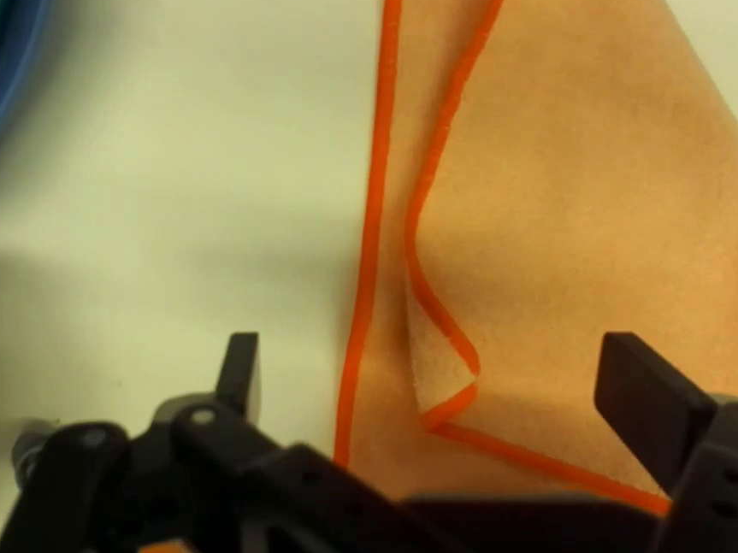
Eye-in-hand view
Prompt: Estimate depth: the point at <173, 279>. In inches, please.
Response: 9.0 in or so.

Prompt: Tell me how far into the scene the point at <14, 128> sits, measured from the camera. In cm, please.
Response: Roughly 21.7 cm from the viewpoint.

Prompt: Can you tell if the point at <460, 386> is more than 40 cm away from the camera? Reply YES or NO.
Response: NO.

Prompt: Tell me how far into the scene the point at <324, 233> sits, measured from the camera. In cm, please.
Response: 23.5 cm from the camera.

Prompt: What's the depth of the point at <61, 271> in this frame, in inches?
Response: The point at <61, 271> sits about 8.8 in away.

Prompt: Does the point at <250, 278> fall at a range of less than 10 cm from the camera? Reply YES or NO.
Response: NO.

